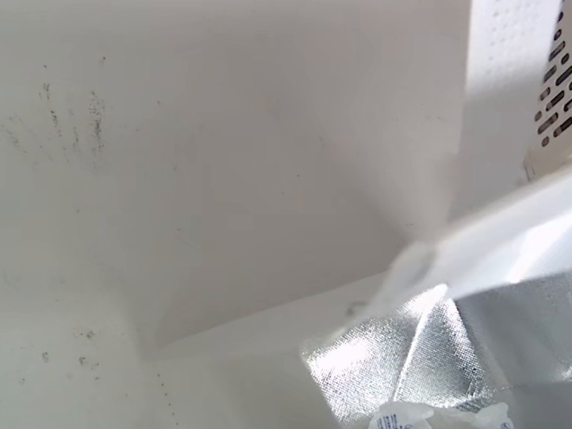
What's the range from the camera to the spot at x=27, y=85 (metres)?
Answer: The estimated depth of the spot at x=27, y=85 from the camera is 0.390 m.
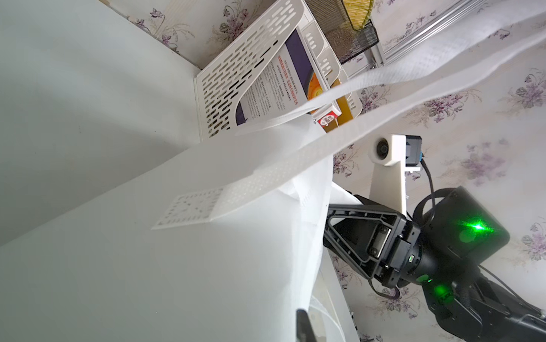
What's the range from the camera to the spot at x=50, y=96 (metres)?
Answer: The estimated depth of the spot at x=50, y=96 from the camera is 0.319 m.
